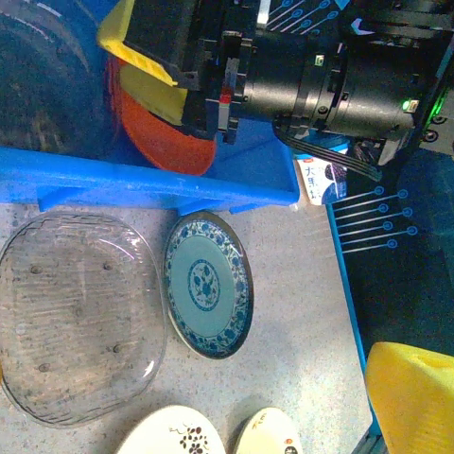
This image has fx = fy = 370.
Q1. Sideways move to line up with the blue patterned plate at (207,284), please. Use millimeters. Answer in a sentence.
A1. It comes to 28 mm right.

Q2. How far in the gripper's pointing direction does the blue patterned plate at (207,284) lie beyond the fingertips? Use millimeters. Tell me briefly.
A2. 255 mm forward.

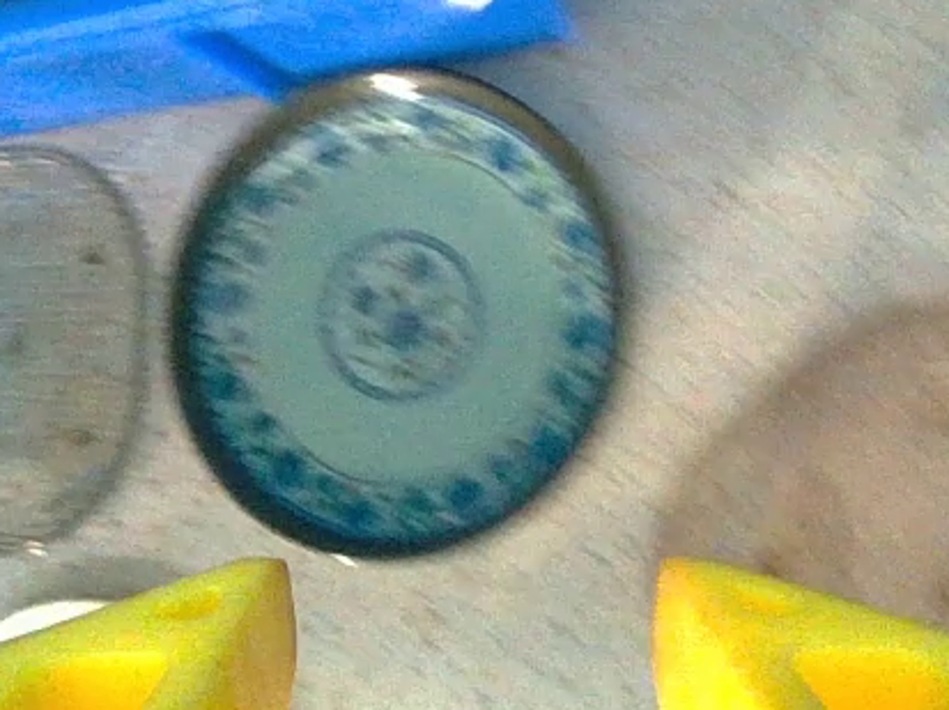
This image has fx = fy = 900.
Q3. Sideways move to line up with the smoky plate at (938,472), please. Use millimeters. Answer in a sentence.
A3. It comes to 126 mm right.

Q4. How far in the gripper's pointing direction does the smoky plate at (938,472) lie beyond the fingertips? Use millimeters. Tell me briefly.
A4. 122 mm forward.

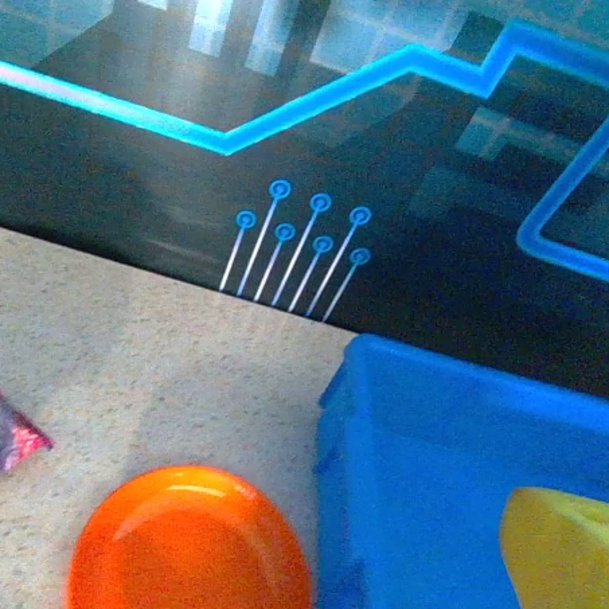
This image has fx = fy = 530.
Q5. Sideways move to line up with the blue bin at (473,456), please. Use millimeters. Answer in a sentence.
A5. It comes to 207 mm right.

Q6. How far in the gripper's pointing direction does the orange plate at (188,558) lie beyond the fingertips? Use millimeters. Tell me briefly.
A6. 164 mm forward.

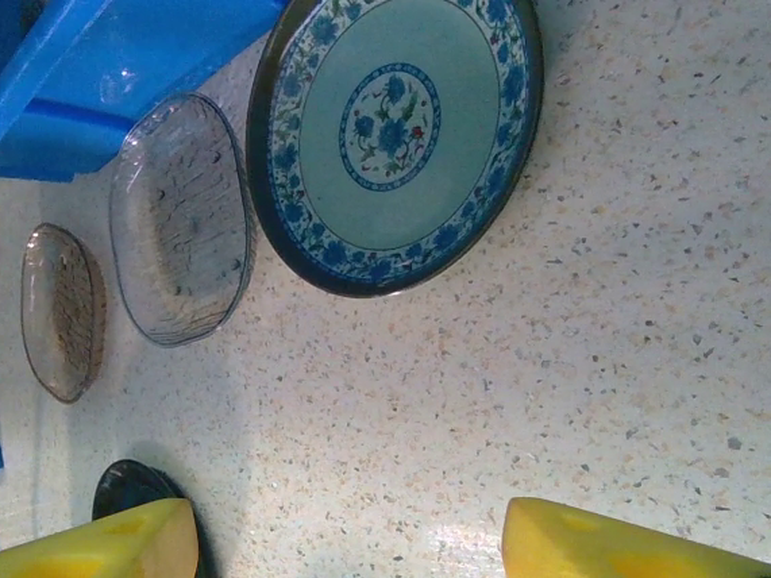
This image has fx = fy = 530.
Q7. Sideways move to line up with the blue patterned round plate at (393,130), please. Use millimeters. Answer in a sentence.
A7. It comes to 21 mm right.

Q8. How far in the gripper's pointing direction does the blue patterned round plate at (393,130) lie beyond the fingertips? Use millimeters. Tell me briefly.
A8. 176 mm forward.

